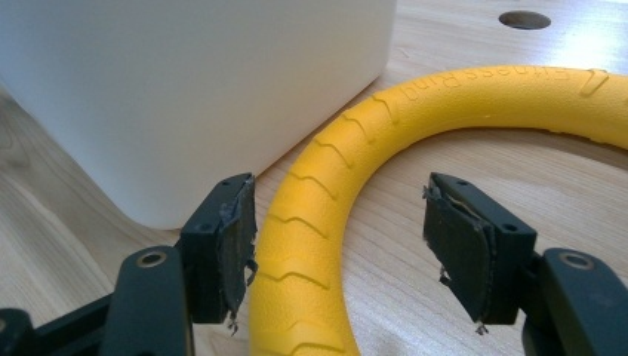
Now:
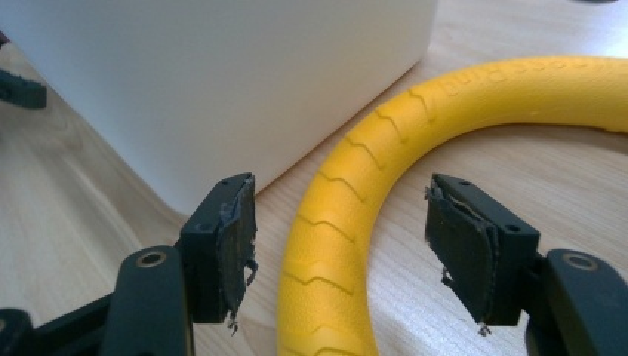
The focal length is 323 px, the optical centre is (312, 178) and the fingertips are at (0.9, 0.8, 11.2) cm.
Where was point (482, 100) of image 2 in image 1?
[440, 104]
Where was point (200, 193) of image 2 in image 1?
[168, 203]
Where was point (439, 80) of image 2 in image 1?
[399, 87]
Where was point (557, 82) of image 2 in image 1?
[505, 87]
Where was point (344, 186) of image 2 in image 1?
[315, 183]
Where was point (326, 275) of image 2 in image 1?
[300, 270]
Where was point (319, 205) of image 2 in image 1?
[290, 203]
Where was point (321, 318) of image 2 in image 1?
[297, 314]
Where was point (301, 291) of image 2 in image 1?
[274, 288]
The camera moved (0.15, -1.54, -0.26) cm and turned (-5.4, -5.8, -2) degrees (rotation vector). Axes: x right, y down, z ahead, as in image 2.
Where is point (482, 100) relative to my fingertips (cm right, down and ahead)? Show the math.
In image 1: (440, 104)
Lens distortion: small
With the camera's turn undone = (440, 104) rotated by (5.4, 5.8, 2) degrees = (487, 72)
Parallax in y = 72 - 100 = -28 px
Pixels from centre = 72 - 178 = -106 px
Depth = (focal length * move down - pixels from centre * move ahead) / parallax = (323 * (-1.54) - (-106) * (-0.26)) / (-28) = (-497.42 - 27.56) / (-28) = -524.98 / (-28) = 18.7 cm
Right of the camera = (x - centre x) * depth / focal length = (482 - 312) * 18.7 / 323 = 9.8 cm
Down from the camera = (y - centre y) * depth / focal length = (100 - 178) * 18.7 / 323 = -4.5 cm
From the fingertips = (right, down, depth) - fingertips = (9.8, -4.5, 18.7) - (0.9, 0.8, 11.2) = (8.9, -5.3, 7.5) cm
Is that point where the fingertips would close? no
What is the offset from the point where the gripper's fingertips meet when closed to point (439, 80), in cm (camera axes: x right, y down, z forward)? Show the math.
In image 1: (399, 87)
Lens distortion: small
With the camera's turn undone = (399, 87) rotated by (5.4, 5.8, 2) degrees = (443, 53)
Parallax in y = 53 - 80 = -27 px
Pixels from centre = 53 - 178 = -125 px
Depth = (focal length * move down - pixels from centre * move ahead) / parallax = (323 * (-1.54) - (-125) * (-0.26)) / (-27) = (-497.42 - 32.5) / (-27) = -529.92 / (-27) = 19.6 cm
Right of the camera = (x - centre x) * depth / focal length = (439 - 312) * 19.6 / 323 = 7.7 cm
Down from the camera = (y - centre y) * depth / focal length = (80 - 178) * 19.6 / 323 = -5.9 cm
From the fingertips = (right, down, depth) - fingertips = (7.7, -5.9, 19.6) - (0.9, 0.8, 11.2) = (6.8, -6.7, 8.4) cm
Is that point where the fingertips would close? no
